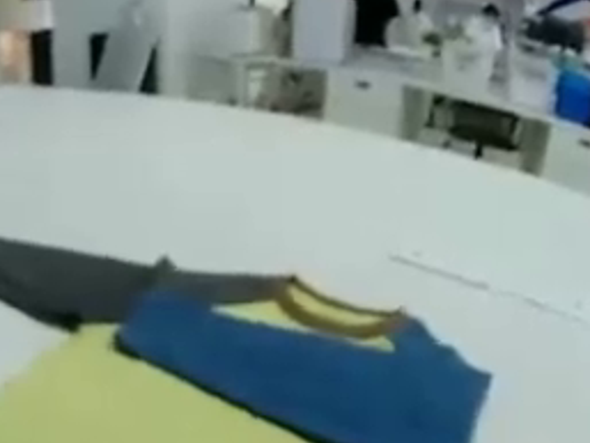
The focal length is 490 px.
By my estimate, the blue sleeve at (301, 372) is 15.3 inches from the camera.
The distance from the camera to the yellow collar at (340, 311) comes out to 18.8 inches.
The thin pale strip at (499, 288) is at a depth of 22.4 inches.
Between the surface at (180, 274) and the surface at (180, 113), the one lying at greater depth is the surface at (180, 113).
